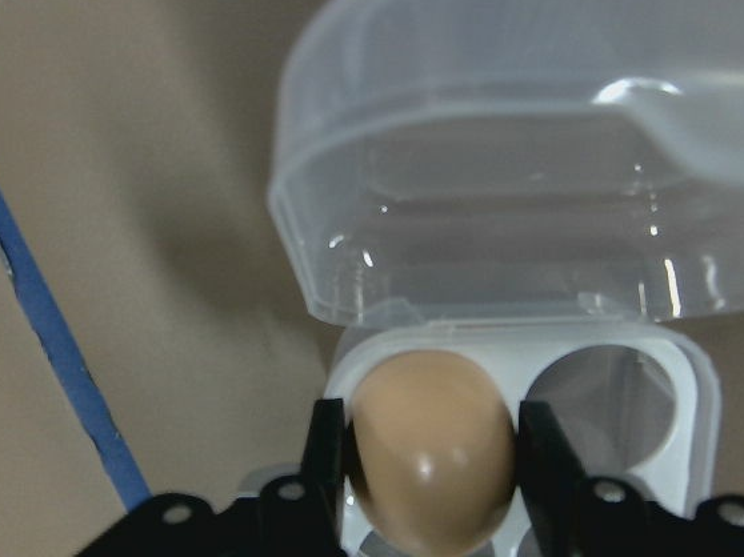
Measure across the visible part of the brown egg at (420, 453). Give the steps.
Actual size ~ 3.5 cm
Edges: (358, 453), (514, 453)
Size in pixels = 514 - 358 = 156 px
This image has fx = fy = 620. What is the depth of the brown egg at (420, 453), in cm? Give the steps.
Distance = focal length * actual size / size in pixels = 620 * 3.5 / 156 = 13.9 cm
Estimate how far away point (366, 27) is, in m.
0.174
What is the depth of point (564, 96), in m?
0.180
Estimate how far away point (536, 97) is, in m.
0.180
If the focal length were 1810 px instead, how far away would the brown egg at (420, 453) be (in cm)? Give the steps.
Distance = focal length * actual size / size in pixels = 1810 * 3.5 / 156 = 40.6 cm
